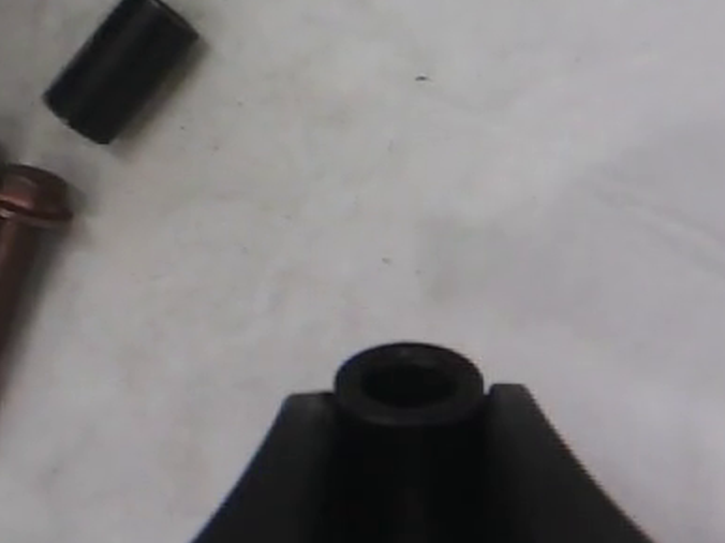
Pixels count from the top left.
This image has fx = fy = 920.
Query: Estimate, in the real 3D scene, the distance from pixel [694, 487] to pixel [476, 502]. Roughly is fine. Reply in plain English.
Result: The vector from pixel [694, 487] to pixel [476, 502] has a length of 13 cm.
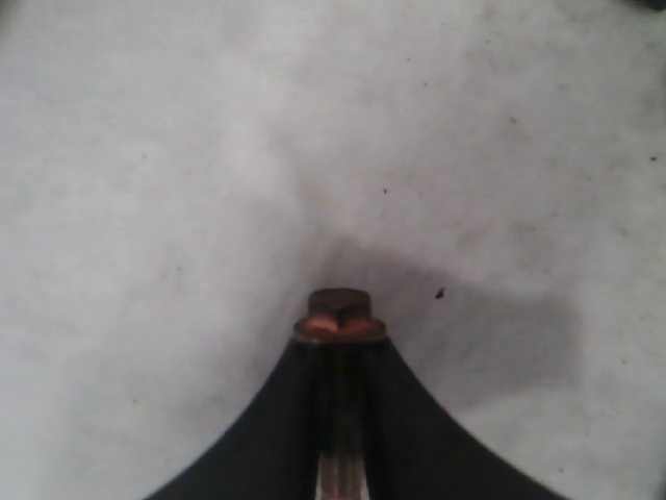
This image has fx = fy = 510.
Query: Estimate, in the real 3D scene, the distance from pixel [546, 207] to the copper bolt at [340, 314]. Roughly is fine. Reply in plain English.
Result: The vector from pixel [546, 207] to the copper bolt at [340, 314] has a length of 6 cm.
